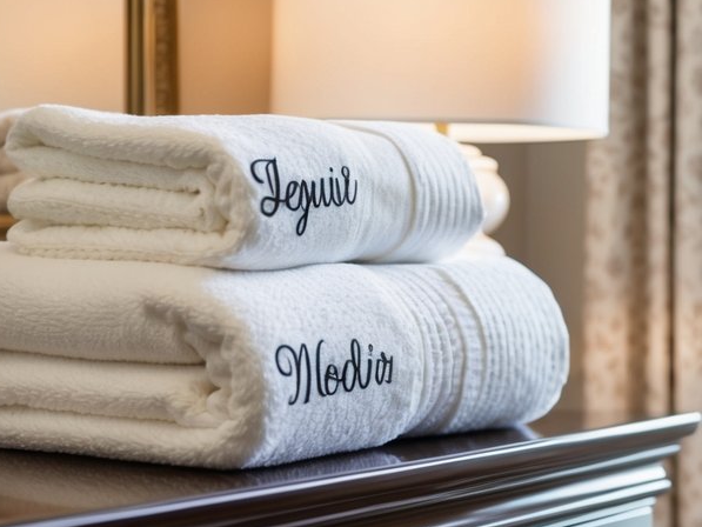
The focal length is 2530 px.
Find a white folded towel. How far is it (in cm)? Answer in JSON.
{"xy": [231, 357], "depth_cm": 167.9}
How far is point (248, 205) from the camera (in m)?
1.711
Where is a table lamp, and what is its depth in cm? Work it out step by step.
Position in the image: (447, 37)
Edge pixels: (274, 20), (607, 52)
Apparent size = sqrt((607 - 274)**2 + (52 - 20)**2) = 335 px
Real size ~ 31.4 cm
Distance = focal length * real size / apparent size = 2530 * 31.4 / 335 = 237.1 cm
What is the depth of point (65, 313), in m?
1.746
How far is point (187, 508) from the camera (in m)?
1.575
